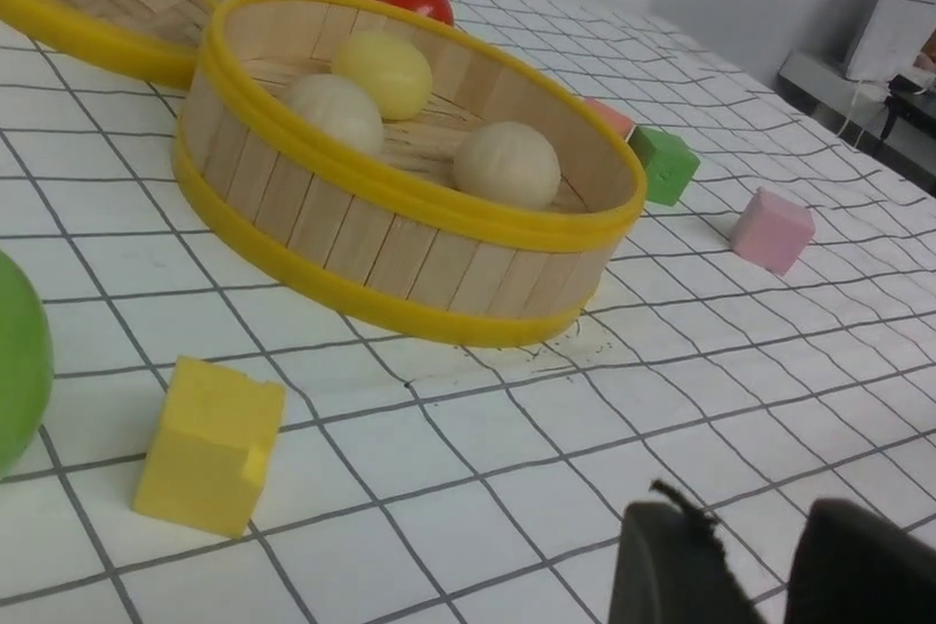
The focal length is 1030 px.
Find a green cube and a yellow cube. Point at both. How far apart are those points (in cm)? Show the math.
Green cube: pixel (666, 156), depth ≈ 63.1 cm
Yellow cube: pixel (205, 470), depth ≈ 29.5 cm
Difference across the image ≈ 27.6 cm
Depth difference = 63.1 − 29.5 = 33.6 cm
Distance = √(difference across the image² + depth difference²) = √(27.6² + 33.6²) = 43.5 cm
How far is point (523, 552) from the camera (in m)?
0.348
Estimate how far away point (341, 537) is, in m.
0.326
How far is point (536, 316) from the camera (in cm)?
44.1
